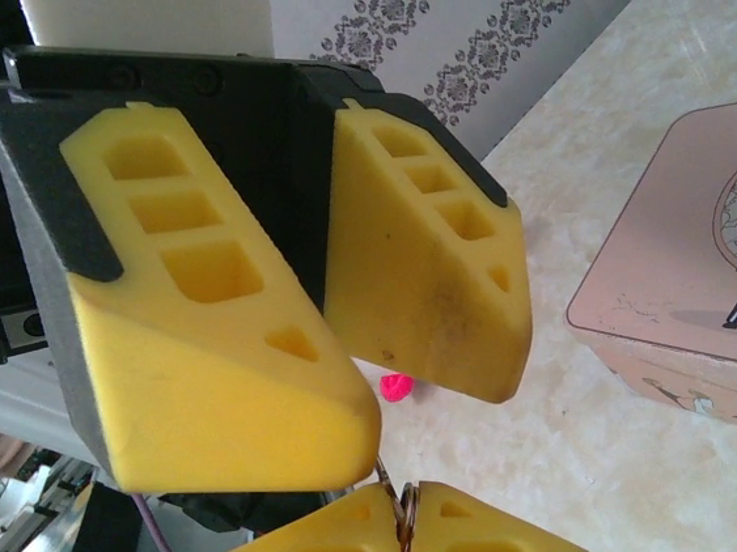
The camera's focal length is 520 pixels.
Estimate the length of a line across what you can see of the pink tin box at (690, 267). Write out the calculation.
Actual span ≈ 19.5 cm
Endpoints: (690, 113), (690, 410)
Span in pixels = 410 − 113 = 297 px
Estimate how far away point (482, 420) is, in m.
0.43
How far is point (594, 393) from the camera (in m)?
0.37
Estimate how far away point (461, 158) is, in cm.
11.0
